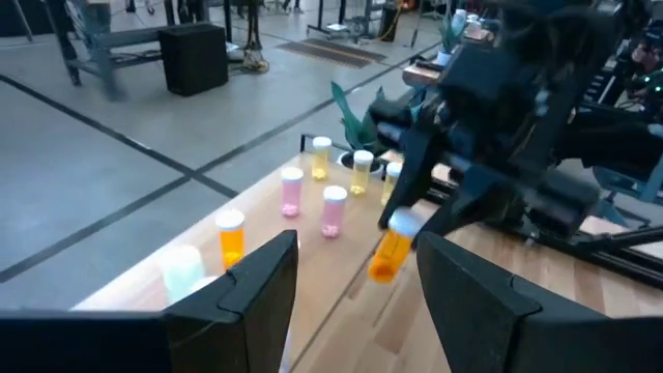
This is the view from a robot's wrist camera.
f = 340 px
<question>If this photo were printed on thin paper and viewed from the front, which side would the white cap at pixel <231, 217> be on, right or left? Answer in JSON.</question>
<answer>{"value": "left"}</answer>
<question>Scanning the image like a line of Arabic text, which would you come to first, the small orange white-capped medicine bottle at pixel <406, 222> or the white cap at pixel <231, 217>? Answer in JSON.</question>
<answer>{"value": "the small orange white-capped medicine bottle"}</answer>
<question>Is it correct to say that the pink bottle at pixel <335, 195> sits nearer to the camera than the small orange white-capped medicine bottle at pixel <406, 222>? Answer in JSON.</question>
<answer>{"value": "no"}</answer>
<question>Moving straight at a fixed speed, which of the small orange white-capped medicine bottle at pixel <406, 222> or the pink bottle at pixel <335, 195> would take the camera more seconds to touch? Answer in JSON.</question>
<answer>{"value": "the pink bottle"}</answer>
